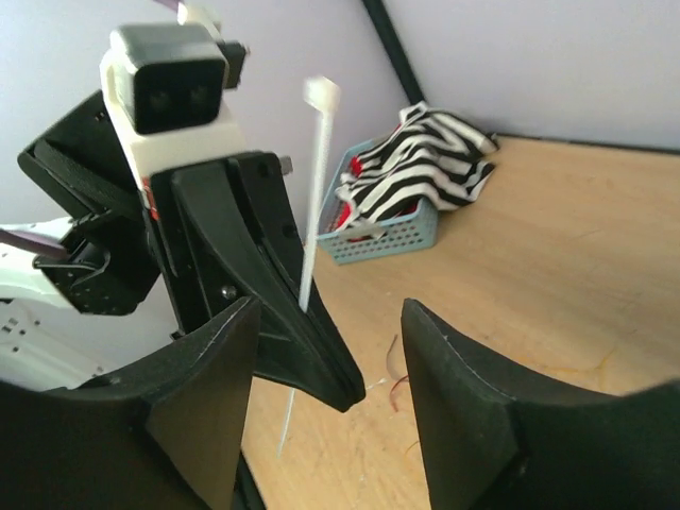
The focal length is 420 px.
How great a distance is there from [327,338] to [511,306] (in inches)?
16.65

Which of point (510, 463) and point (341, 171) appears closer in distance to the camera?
point (510, 463)

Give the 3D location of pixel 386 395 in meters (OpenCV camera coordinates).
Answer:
(0.056, 0.176, 0.531)

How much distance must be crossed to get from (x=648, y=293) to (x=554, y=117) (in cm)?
40.4

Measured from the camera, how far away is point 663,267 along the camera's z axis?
1.510ft

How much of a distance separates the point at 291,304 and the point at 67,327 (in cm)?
79.3

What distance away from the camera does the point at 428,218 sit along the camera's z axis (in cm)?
67.3

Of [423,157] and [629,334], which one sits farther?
[423,157]

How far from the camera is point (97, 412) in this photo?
0.052 metres

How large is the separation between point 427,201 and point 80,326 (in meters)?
0.686

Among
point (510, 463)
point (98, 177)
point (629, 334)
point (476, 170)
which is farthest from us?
point (476, 170)

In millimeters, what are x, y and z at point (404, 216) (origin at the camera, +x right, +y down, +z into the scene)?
(95, -64, 644)

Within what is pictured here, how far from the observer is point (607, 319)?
0.452m

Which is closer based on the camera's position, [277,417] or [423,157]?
[277,417]

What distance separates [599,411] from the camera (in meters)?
0.040

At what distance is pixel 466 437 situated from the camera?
0.072 meters

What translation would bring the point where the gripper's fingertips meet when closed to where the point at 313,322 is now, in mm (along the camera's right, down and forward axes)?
(-6, 9, 23)

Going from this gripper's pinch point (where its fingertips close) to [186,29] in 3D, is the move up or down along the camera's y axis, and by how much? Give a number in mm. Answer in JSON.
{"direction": "up", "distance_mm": 117}

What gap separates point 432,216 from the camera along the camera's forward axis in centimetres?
69.4

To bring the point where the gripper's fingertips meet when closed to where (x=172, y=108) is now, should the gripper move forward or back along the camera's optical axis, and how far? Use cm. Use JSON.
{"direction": "forward", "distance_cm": 3.5}

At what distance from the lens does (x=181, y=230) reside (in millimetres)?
192

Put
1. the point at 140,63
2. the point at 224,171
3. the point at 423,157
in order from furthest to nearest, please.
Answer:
the point at 423,157 > the point at 224,171 > the point at 140,63

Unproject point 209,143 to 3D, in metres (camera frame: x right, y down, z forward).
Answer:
(-0.064, -0.055, 0.201)

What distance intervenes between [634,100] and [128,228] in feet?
2.238

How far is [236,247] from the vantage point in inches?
7.19

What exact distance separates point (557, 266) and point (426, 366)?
0.499m

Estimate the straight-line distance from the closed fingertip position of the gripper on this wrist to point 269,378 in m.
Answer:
0.061
